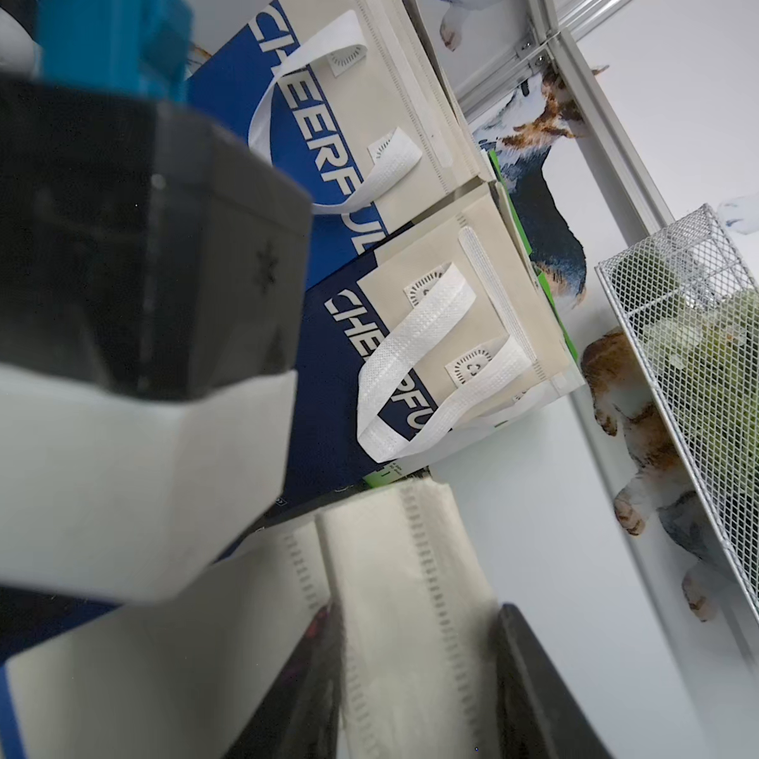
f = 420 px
Rotate this image 180 degrees: would the white handle strap near (338, 38) then appear higher than the white woven handle near (427, 325)?
no
Is the gripper's right side, from the camera's view, the side facing the white handle strap near (338, 38)?
no
